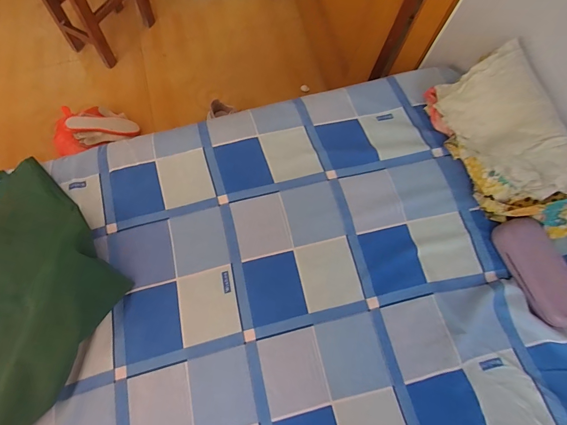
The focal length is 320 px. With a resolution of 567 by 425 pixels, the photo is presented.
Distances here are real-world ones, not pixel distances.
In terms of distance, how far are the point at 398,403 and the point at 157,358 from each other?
1.131 ft

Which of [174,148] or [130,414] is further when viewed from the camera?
[174,148]

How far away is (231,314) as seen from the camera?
490 millimetres

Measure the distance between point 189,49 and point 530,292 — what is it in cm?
131.8

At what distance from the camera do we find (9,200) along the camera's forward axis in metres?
0.518

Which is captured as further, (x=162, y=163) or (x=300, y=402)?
(x=162, y=163)

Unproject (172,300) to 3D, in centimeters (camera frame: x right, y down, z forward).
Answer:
(-17.7, 13.9, 49.0)

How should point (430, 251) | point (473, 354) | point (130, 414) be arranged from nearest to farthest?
point (130, 414) → point (473, 354) → point (430, 251)

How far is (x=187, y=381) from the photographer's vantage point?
450 millimetres

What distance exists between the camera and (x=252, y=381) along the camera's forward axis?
0.458m

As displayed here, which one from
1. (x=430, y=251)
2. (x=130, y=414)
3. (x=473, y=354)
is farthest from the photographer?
(x=430, y=251)

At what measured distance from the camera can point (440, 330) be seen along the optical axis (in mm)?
504

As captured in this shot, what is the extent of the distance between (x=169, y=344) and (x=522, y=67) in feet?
2.174

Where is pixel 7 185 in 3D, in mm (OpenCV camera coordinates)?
(-497, -49, 525)

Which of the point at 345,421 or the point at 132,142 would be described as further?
the point at 132,142

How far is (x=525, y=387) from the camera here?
481mm

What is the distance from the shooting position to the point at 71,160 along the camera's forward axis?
0.559 m

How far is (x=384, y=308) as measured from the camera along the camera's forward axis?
51.0cm

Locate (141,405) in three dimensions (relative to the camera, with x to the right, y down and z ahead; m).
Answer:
(-0.201, 0.273, 0.435)

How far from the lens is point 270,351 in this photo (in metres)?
0.476

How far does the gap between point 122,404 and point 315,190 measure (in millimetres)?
440

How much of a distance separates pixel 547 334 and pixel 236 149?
21.21 inches

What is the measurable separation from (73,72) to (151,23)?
0.388 metres
